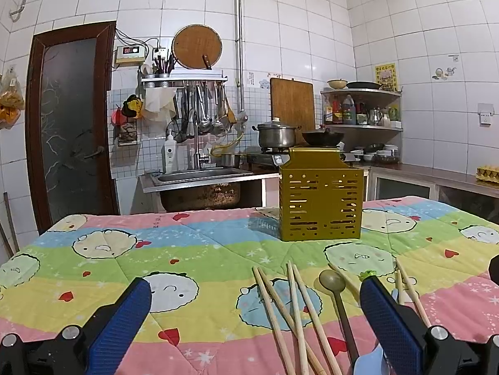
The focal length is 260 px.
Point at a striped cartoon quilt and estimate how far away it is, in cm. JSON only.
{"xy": [180, 341], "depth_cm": 21.1}
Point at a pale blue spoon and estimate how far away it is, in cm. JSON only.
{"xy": [370, 370], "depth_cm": 16.3}
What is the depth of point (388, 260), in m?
0.35
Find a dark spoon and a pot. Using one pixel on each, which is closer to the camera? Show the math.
Dark spoon: at (337, 304), depth ~ 25.9 cm
Pot: at (277, 136), depth ~ 153.9 cm
Compare the depths: 25.9 < 153.9
Closer: dark spoon
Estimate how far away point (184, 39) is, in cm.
145.3
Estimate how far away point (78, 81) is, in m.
1.23
